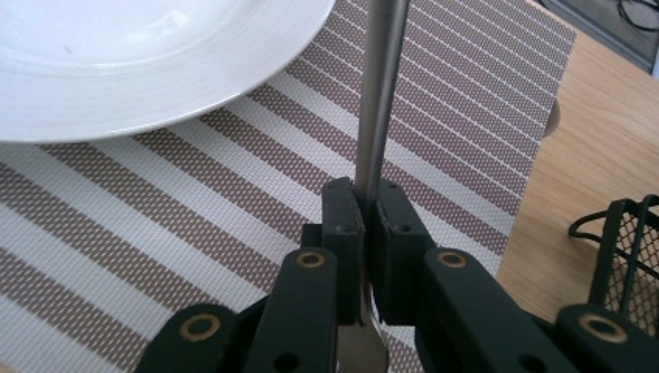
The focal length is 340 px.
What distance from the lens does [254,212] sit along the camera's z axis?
139 mm

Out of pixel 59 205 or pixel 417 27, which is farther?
pixel 417 27

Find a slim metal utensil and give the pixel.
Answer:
(380, 94)

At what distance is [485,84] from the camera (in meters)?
0.190

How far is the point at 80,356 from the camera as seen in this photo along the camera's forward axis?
112mm

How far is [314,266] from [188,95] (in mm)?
77

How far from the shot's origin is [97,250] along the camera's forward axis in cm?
12.3

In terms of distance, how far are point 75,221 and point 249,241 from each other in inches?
2.51

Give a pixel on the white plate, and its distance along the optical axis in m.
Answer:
[117,53], 0.142 m

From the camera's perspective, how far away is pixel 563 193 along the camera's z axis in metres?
0.178

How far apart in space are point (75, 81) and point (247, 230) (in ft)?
0.257

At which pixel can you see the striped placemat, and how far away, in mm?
(195,226), 133 mm

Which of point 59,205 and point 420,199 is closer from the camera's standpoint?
point 59,205

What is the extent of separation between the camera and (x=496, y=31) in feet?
0.675

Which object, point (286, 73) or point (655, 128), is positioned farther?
point (655, 128)

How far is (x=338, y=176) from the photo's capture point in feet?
0.501

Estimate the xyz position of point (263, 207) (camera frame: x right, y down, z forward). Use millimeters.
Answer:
(-27, 9, 141)

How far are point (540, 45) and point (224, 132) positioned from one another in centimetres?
20.0

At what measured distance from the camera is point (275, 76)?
0.163m

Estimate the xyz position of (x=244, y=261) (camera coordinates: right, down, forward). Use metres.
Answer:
(-0.033, 0.030, 0.133)
